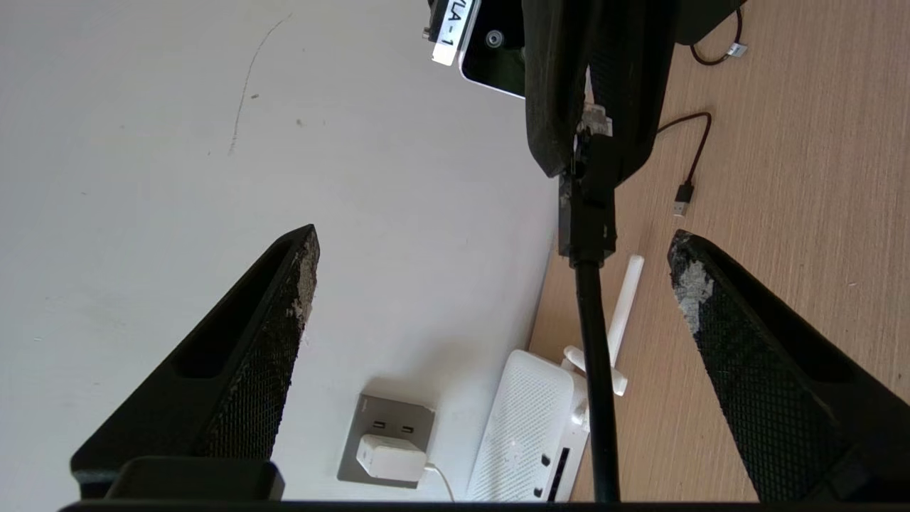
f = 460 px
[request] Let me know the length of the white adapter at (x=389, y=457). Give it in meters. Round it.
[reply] About 0.07 m.
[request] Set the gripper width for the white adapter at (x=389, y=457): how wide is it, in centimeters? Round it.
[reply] About 4 cm.
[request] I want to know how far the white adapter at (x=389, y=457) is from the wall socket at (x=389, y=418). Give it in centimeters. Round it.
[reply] About 5 cm.
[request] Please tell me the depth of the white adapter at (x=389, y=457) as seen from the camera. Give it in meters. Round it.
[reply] About 0.46 m.
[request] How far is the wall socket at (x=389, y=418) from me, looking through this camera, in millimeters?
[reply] About 495 mm.
